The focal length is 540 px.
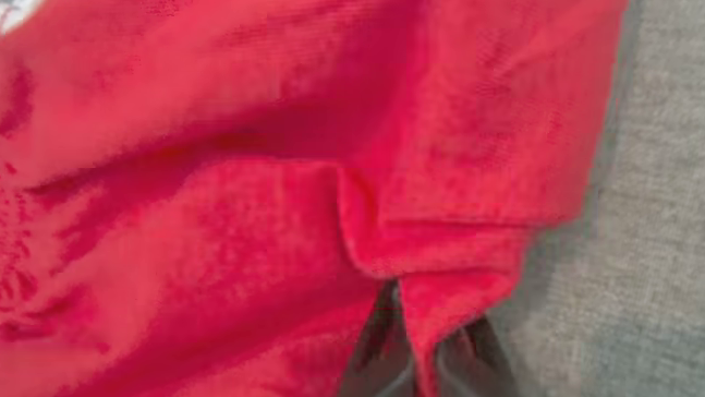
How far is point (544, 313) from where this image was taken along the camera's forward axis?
0.302ft

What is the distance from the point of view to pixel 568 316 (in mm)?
90

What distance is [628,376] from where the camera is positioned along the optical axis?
84mm

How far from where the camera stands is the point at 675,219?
0.283 ft

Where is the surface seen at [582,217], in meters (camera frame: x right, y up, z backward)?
(0.041, -0.003, -0.093)

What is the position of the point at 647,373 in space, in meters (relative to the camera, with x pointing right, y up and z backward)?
(0.049, -0.029, -0.082)

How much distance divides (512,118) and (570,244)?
0.091 feet

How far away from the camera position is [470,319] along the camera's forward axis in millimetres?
83

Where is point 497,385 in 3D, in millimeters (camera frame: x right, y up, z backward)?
(20, -26, -71)

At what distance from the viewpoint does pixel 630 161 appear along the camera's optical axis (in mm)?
92

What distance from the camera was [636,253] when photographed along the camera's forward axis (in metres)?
0.088

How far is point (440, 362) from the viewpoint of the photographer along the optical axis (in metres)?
0.076

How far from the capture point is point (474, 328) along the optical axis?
84 millimetres
